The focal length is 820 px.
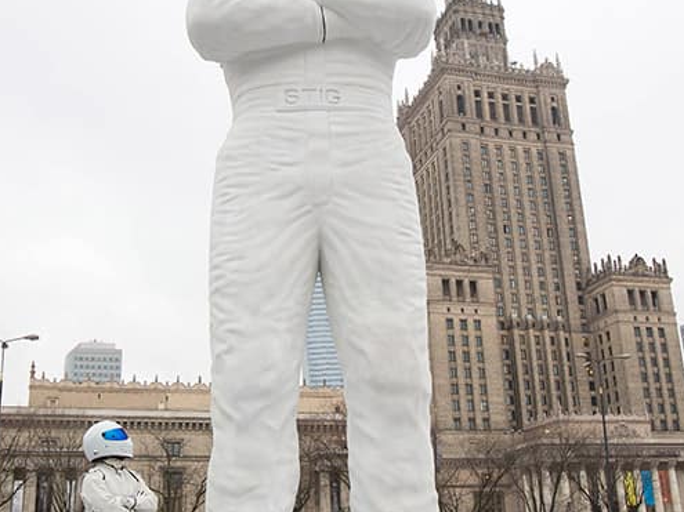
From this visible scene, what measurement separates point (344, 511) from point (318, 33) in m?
63.5

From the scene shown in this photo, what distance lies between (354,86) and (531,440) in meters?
74.0

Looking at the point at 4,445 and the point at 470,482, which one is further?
the point at 470,482

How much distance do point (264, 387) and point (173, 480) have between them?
60.3 metres

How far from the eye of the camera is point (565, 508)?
226 ft

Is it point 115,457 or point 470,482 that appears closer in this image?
point 115,457

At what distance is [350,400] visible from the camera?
4924 mm

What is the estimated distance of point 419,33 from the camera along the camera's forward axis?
5.43 meters

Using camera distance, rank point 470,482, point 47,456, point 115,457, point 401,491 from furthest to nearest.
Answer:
point 470,482 > point 47,456 > point 115,457 > point 401,491

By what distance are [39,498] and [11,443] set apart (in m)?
15.2

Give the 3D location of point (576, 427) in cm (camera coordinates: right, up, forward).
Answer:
(2090, -1525, 7254)

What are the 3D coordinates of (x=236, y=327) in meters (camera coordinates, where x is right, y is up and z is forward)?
(-0.61, -0.42, 4.81)

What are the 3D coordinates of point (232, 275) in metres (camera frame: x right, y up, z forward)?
(-0.65, -0.12, 4.89)

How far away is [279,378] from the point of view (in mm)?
4760

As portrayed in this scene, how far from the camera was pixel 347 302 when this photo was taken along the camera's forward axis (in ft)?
16.2

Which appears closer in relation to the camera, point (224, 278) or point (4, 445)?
point (224, 278)

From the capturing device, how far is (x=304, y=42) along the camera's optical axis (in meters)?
5.19

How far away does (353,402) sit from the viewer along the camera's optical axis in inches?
193

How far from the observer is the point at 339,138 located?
16.7ft

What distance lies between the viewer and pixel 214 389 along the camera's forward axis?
186 inches

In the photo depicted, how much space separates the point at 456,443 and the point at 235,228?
77782 millimetres

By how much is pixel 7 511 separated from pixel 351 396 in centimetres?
6979

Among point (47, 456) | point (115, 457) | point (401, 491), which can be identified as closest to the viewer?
point (401, 491)
